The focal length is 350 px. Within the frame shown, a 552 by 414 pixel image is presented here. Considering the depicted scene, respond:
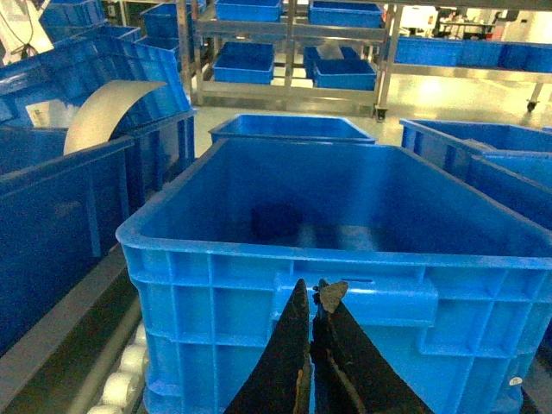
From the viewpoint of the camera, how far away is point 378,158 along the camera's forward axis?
612 millimetres

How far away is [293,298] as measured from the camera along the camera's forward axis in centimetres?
9.3

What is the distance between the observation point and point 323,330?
83 mm

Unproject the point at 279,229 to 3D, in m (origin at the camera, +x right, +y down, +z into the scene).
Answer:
(-0.008, 0.024, 0.616)

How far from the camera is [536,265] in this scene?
215 mm

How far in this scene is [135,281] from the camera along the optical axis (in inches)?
9.12

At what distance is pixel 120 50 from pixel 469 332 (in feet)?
2.309

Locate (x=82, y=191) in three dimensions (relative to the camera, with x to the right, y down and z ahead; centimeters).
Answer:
(-26.3, -3.3, 45.5)

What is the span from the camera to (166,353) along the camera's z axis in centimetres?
25.7

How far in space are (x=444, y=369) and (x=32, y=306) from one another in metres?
0.406

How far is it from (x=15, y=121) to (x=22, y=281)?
0.420 meters

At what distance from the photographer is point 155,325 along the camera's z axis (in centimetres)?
24.8

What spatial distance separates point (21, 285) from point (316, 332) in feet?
1.254

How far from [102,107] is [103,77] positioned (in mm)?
95

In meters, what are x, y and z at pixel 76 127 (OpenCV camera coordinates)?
(-0.331, -0.143, 0.555)

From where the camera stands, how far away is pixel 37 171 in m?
0.362

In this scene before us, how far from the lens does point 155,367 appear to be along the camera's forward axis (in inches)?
10.49

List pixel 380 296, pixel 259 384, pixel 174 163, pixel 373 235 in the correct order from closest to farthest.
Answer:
pixel 259 384, pixel 380 296, pixel 373 235, pixel 174 163

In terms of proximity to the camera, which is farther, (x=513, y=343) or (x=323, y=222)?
(x=323, y=222)

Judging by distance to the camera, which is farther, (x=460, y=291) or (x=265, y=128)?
(x=265, y=128)

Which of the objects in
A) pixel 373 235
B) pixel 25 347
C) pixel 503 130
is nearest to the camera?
pixel 25 347

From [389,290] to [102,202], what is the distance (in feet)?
1.471

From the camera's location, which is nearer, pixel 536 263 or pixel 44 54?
pixel 536 263
